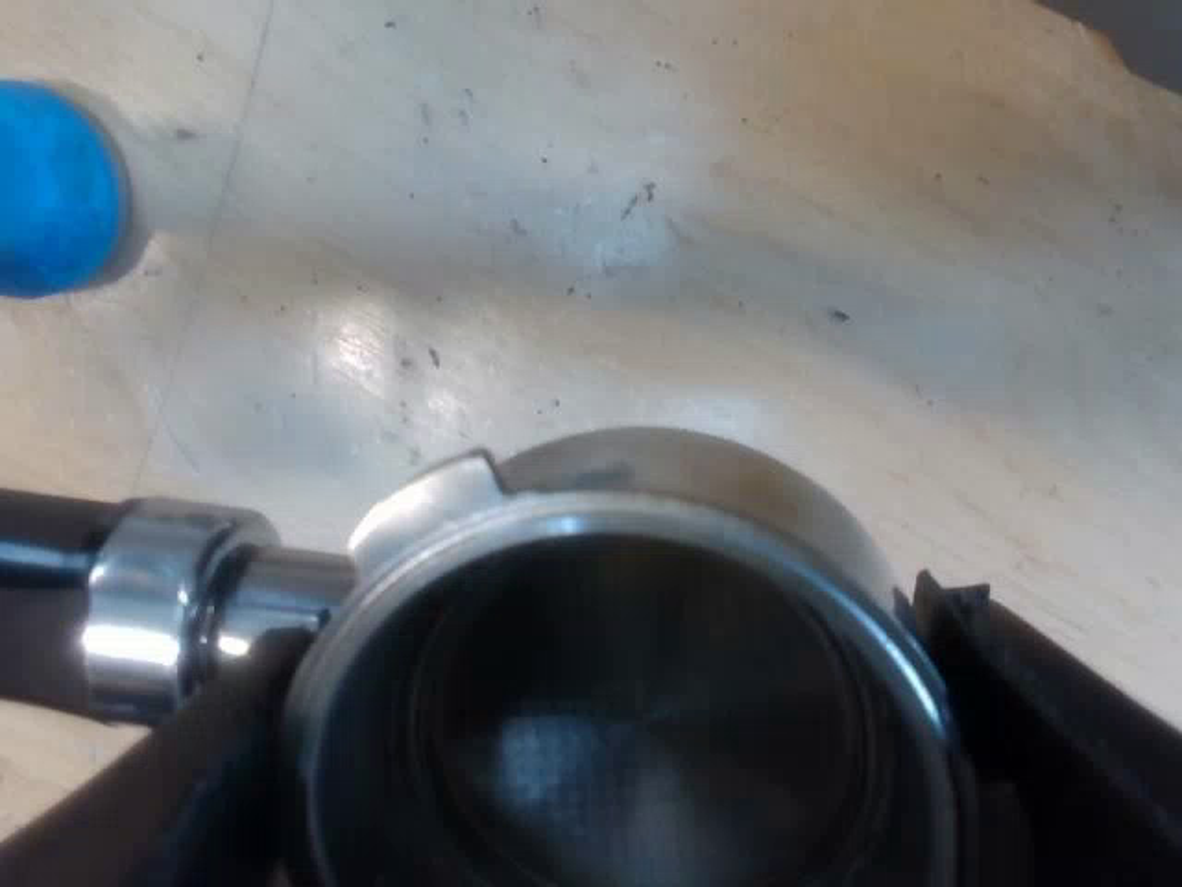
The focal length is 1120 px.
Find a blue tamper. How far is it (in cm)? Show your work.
Position in the image: (56, 185)
Opposite edges: (63, 98), (63, 289)
Span in pixels = 289 − 98 = 191 px
Real span ≈ 4.4 cm
Distance from the camera = focal length × real span ÷ span in pixels = 1120 × 4.4 ÷ 191 = 25.8 cm
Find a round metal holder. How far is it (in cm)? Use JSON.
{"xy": [628, 490], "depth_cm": 9.6}
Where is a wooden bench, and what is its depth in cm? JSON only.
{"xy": [737, 222], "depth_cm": 25.9}
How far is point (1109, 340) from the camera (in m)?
0.256
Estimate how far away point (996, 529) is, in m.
0.270
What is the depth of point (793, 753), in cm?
12.2
